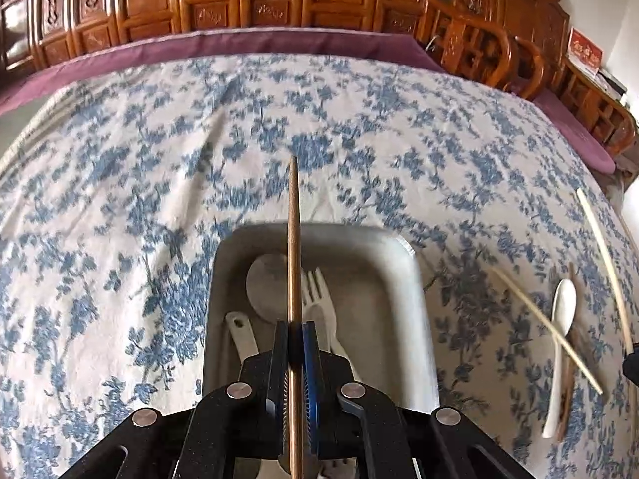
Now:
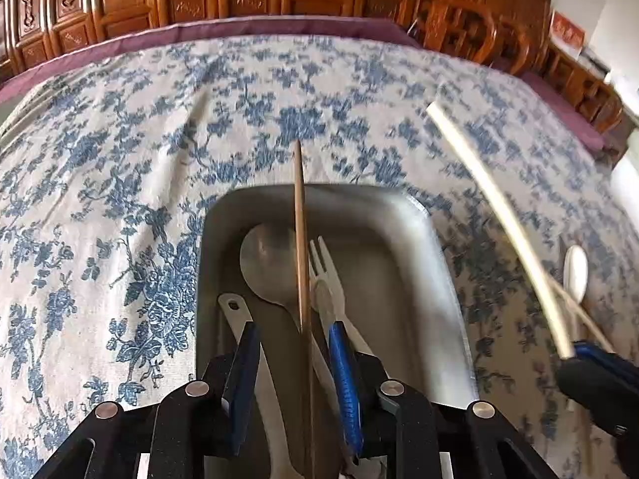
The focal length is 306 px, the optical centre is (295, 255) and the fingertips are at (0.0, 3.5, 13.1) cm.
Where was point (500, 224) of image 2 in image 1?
[493, 256]
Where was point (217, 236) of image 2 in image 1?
[227, 265]
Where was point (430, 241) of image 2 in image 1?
[414, 279]
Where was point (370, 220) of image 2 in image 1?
[363, 255]
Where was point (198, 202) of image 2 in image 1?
[212, 226]
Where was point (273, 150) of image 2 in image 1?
[283, 178]
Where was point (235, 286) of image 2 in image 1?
[241, 307]
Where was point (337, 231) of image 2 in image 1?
[335, 262]
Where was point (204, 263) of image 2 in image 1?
[215, 285]
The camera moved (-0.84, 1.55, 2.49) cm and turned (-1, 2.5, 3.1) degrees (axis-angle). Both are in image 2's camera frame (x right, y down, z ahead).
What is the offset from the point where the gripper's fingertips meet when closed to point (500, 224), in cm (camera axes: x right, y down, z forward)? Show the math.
In image 1: (493, 256)
Lens distortion: too large to triangulate
Depth by eye ≈ 23.6 cm
Right of the camera ≈ 19.0 cm
Down from the camera ≈ -2.8 cm
From the fingertips = (right, down, depth) - fingertips = (19.0, -2.8, 23.6) - (0.0, 3.5, 13.1) = (19.0, -6.3, 10.5) cm
Between the fingers? no
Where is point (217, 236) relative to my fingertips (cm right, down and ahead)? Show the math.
In image 1: (227, 265)
Lens distortion: small
Corrected for the turn = (227, 265) rotated by (1, -2.5, -3.1) degrees = (213, 264)
Disparity in y = 264 - 236 = 28 px
Pixels from centre = 264 - 255 = 9 px
Depth = (focal length * move down - pixels from centre * move ahead) / disparity = (306 * 1.55 - 9 * 2.49) / 28 = (474.3 - 22.41) / 28 = 451.89 / 28 = 16.1 cm
Right of the camera = (x - centre x) * depth / focal length = (217 - 295) * 16.1 / 306 = -4.1 cm
Down from the camera = (y - centre y) * depth / focal length = (236 - 255) * 16.1 / 306 = -1.0 cm
From the fingertips = (right, down, depth) - fingertips = (-4.1, -1.0, 16.1) - (0.0, 3.5, 13.1) = (-4.1, -4.5, 3.0) cm
Between the fingers? no
